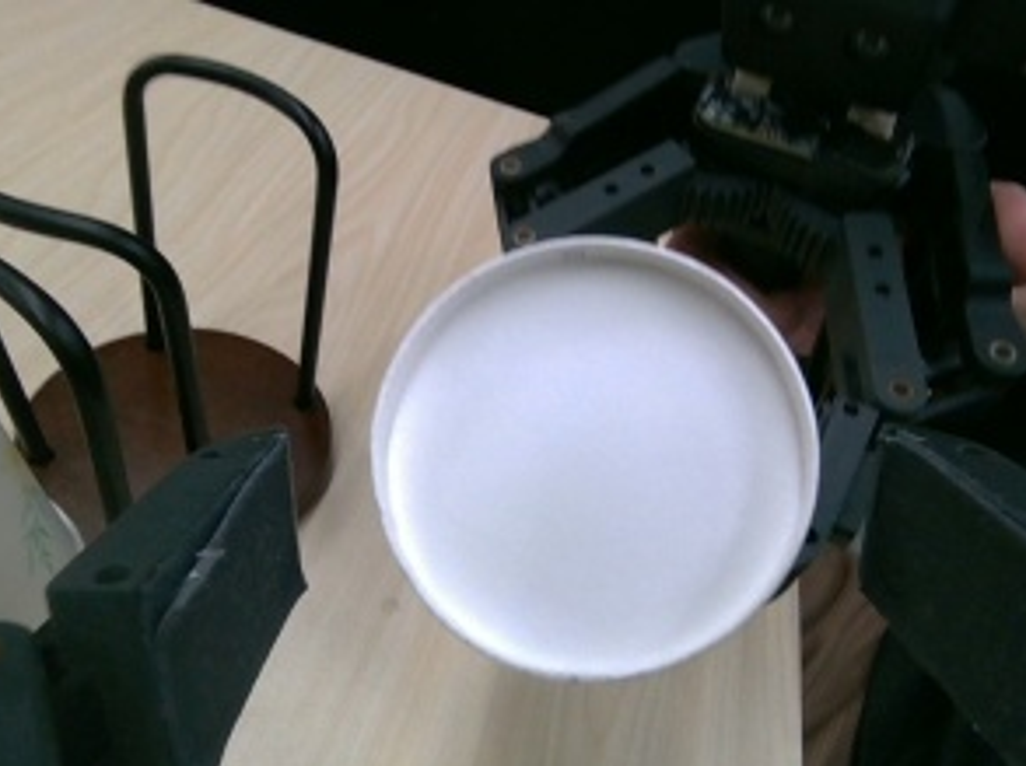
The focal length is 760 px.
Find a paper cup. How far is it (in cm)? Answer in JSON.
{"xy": [597, 428], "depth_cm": 9.0}
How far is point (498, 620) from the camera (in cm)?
8.7
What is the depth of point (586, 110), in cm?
17.7
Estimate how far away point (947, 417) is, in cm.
14.5
